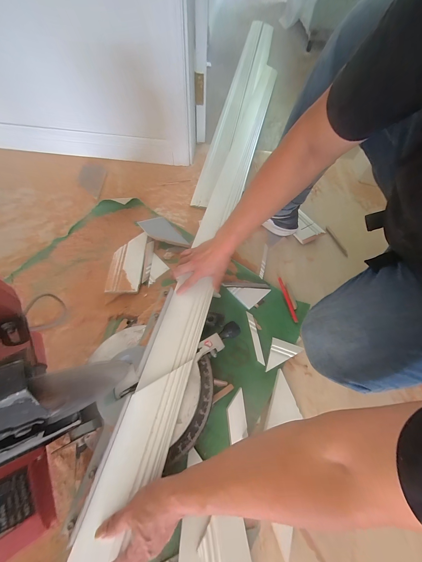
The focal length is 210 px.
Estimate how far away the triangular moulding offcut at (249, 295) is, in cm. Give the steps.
Edge pixels: (223, 286), (268, 286)
Real size ≈ 14.0 cm
Size in the image = 268 - 223 = 45 px
Depth = focal length * real size / size in the image = 210 * 14.0 / 45 = 65.3 cm
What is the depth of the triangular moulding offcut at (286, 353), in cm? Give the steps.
Edge pixels: (274, 337), (266, 372)
Real size ≈ 9.3 cm
Size in the image = sqrt((274 - 266)^2 + (372 - 337)^2) = 36 px
Depth = focal length * real size / size in the image = 210 * 9.3 / 36 = 54.3 cm
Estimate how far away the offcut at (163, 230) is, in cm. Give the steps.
Edge pixels: (137, 222), (190, 247)
Real size ≈ 19.7 cm
Size in the image = sqrt((190 - 137)^2 + (247 - 222)^2) = 59 px
Depth = focal length * real size / size in the image = 210 * 19.7 / 59 = 70.1 cm
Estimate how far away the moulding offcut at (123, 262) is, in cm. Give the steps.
Edge pixels: (142, 232), (133, 293)
Real size ≈ 19.5 cm
Size in the image = sqrt((142 - 133)^2 + (293 - 232)^2) = 62 px
Depth = focal length * real size / size in the image = 210 * 19.5 / 62 = 66.0 cm
